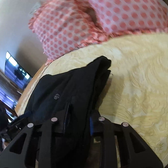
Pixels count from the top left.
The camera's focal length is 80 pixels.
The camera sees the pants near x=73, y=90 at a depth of 0.162m.
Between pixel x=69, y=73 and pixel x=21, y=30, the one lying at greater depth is pixel x=21, y=30.
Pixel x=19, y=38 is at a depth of 0.578m.
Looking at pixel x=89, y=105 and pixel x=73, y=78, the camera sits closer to pixel x=89, y=105.
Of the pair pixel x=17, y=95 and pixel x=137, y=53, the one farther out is pixel x=17, y=95.
